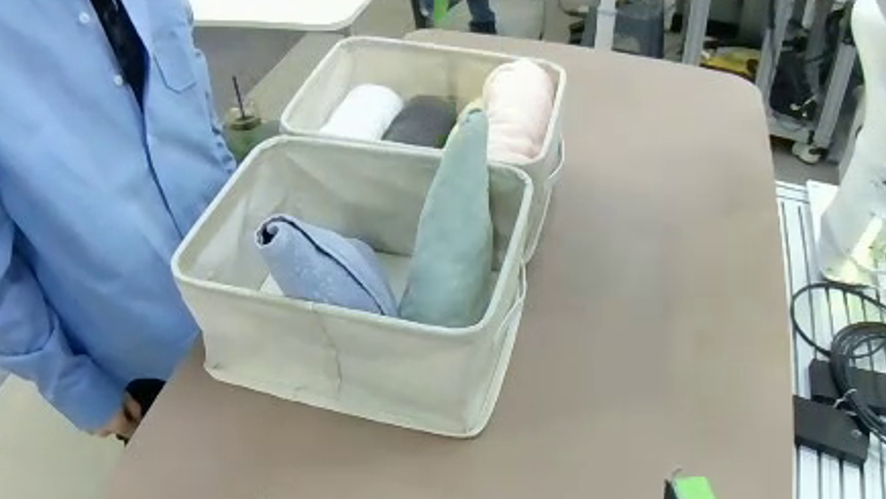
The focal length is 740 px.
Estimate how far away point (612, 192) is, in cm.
87.2
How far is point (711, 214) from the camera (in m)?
0.837
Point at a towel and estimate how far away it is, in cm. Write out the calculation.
Pixel: (445, 296)
Endpoints: (421, 211), (491, 227)
Span in pixels = sqrt((491 - 421)^2 + (227 - 211)^2) = 72 px
True span ≈ 6.4 cm
Depth = focal length * true span / span in pixels = 740 * 6.4 / 72 = 65.8 cm
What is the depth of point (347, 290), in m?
0.611
